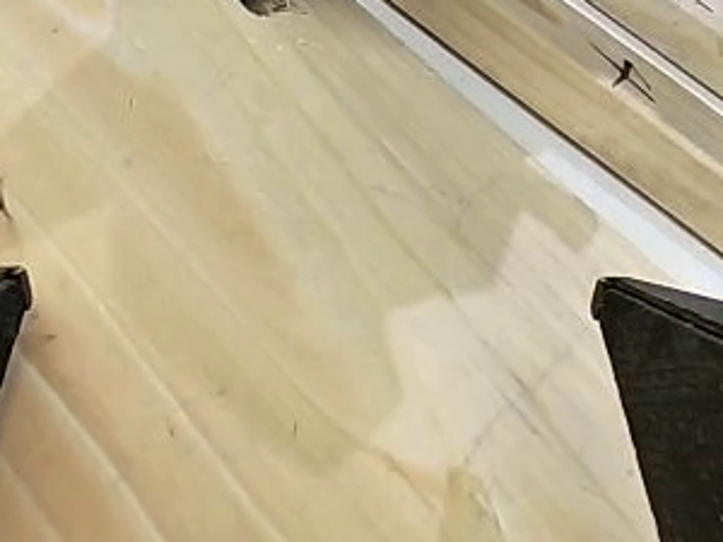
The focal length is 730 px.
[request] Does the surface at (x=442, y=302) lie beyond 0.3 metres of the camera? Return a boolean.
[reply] false
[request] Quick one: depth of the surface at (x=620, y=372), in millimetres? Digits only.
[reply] 100
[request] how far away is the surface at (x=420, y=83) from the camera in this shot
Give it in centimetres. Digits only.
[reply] 16.7
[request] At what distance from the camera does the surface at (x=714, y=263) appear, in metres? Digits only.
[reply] 0.214
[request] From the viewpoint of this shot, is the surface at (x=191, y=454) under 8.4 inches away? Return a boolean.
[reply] true
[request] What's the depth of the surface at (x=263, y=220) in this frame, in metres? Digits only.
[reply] 0.123
